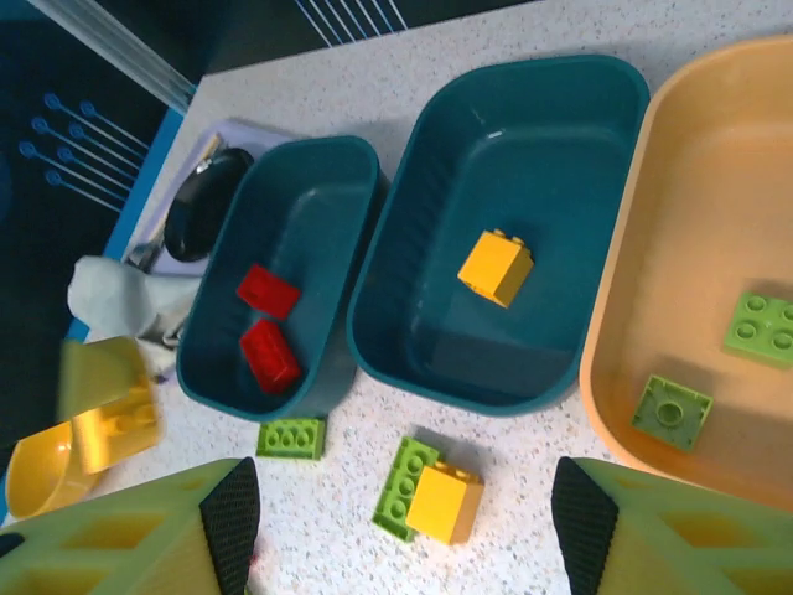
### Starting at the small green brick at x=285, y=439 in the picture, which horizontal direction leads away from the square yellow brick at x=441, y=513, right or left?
left

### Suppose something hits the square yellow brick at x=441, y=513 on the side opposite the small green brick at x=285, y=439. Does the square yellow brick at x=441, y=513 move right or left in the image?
left

